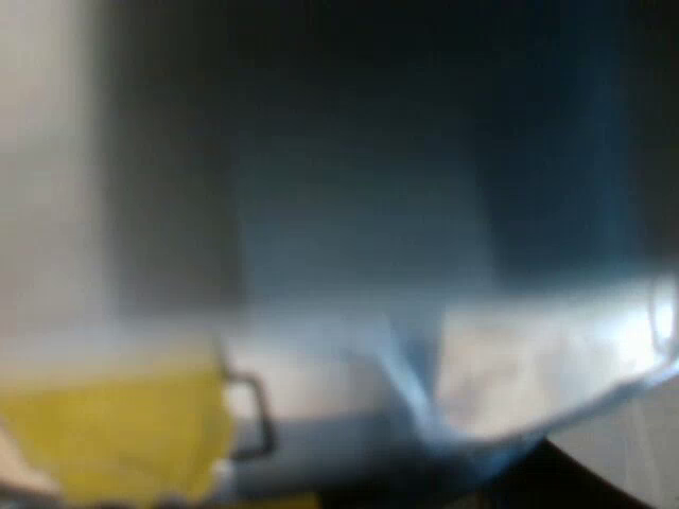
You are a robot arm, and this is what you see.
When pixel (573, 71) and pixel (237, 171) are compared by distance to the camera, the closer is pixel (237, 171).
When pixel (556, 119) and pixel (254, 180) are compared by distance to the camera, the closer is pixel (254, 180).
The distance between the lens and pixel (536, 74) is 25.0 centimeters.
Along the camera's viewing axis, pixel (371, 182) is 22.3 centimeters out.
